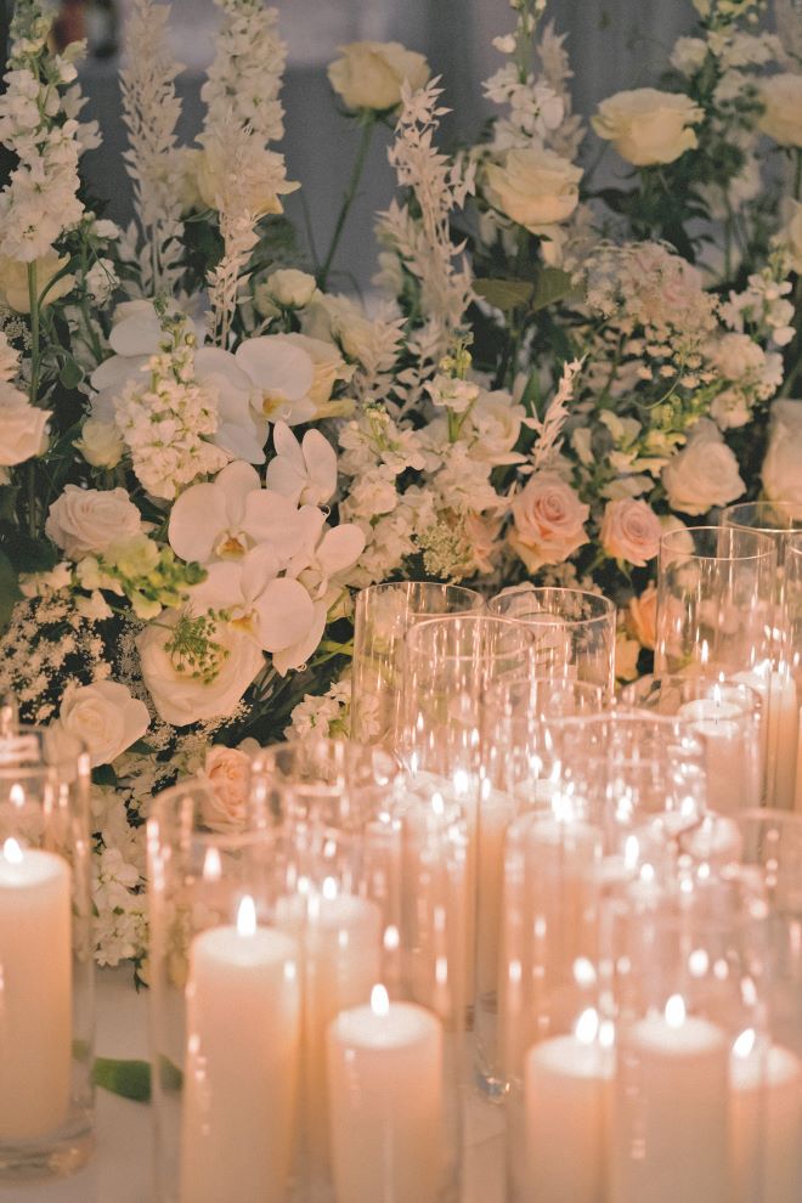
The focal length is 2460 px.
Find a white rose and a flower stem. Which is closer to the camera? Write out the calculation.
White rose: pixel (188, 687), depth ~ 168.6 cm
Flower stem: pixel (348, 197), depth ~ 198.0 cm
Compare the depths: 168.6 < 198.0
Answer: white rose
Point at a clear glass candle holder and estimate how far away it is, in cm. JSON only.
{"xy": [389, 648], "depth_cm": 168.1}
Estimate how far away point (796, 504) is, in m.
2.080
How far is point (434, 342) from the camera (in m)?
1.895
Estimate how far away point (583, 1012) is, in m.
1.287
